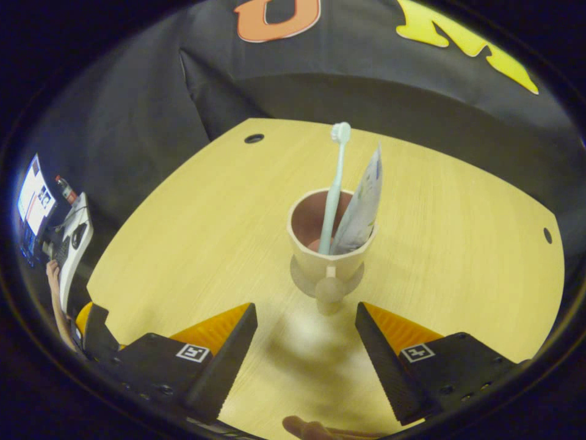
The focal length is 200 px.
From the camera, how far is pixel (418, 288) (metres)? Just the number.
Answer:
0.199
Can you tell how far pixel (217, 337) is from the camera (metres)? Just the number.
Answer:
0.087
Check whether the distance from the camera to the round coaster at (298, 278) exceeds 0.097 m. (yes/no)
Answer:
Yes
What's the camera depth reading for pixel (148, 162) (metres)? Just the number.
Answer:
0.537
How far is pixel (375, 117) from where the picture was taken (metres)? Just the number.
Answer:
0.370
which one closer to camera, pixel (386, 338) or pixel (256, 355)?
Answer:
pixel (386, 338)
I need the actual distance from the round coaster at (298, 278) to pixel (217, 337), not the on-screen one. (in metres) Just the number.
Answer:
0.157
What distance is pixel (330, 87) from the camera at (metres)? Just the number.
Answer:
0.353
